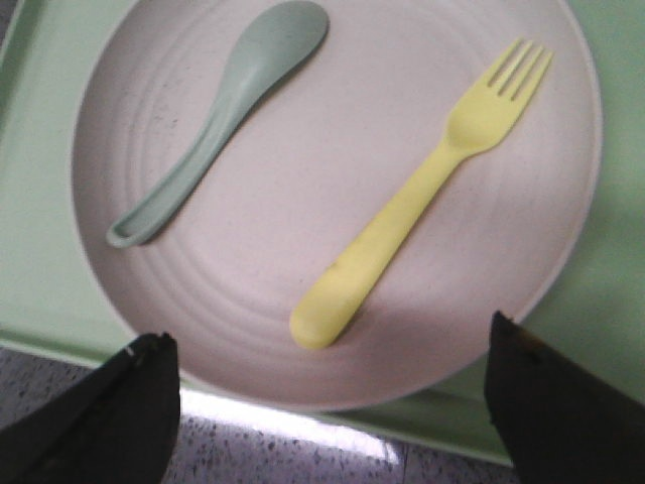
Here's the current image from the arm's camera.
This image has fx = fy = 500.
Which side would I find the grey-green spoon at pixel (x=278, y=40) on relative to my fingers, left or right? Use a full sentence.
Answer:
From the hand's current position, the grey-green spoon at pixel (x=278, y=40) is to the left.
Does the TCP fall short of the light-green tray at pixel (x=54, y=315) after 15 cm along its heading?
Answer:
No.
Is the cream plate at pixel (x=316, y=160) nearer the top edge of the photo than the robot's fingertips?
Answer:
Yes.
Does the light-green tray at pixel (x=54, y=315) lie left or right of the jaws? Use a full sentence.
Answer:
In the photo, the light-green tray at pixel (x=54, y=315) is found to the left of the gripper.
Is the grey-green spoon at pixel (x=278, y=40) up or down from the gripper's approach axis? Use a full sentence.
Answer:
To aim directly at the grey-green spoon at pixel (x=278, y=40), the end effector must shift, in its own frame, up.
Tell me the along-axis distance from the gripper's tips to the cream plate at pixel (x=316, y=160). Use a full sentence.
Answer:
The remaining forward travel before the fingers are even with the cream plate at pixel (x=316, y=160) is 13.0 cm.
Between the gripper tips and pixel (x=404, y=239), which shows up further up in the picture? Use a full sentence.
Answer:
In the picture, pixel (x=404, y=239) appears further up.
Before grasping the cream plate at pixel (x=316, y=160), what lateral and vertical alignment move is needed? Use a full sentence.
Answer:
The lateral and vertical move bringing the gripper in line with the cream plate at pixel (x=316, y=160) is 0.5 cm left and 2.0 cm up.
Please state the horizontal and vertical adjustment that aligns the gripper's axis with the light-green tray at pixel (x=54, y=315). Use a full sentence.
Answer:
In the gripper's own frame, pointing the fingers straight at the light-green tray at pixel (x=54, y=315) calls for a shift of 13.3 cm left and 5.3 cm down.
